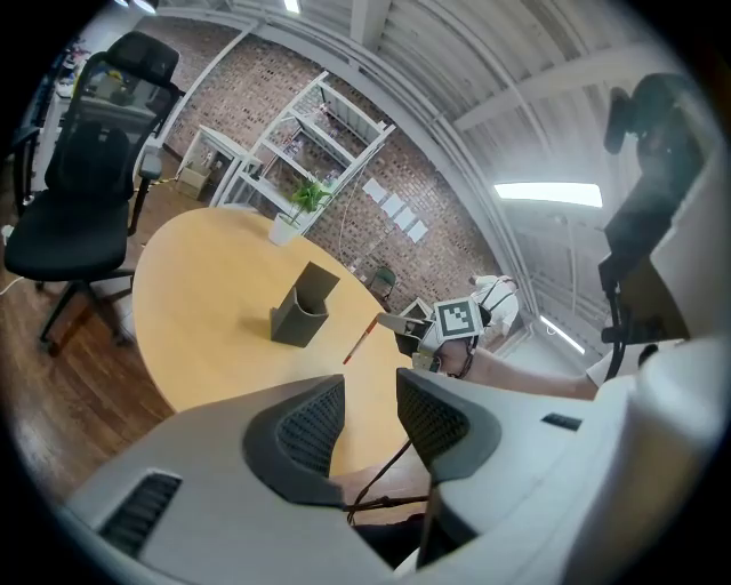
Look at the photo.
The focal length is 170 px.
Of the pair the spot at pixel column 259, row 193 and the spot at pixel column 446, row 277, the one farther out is the spot at pixel column 446, row 277.
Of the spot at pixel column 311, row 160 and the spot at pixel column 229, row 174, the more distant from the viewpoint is the spot at pixel column 311, row 160.
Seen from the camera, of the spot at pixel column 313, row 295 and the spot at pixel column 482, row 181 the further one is the spot at pixel column 482, row 181.
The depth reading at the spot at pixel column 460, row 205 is 2.32 m.
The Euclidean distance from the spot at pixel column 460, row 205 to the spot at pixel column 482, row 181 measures 0.59 m.
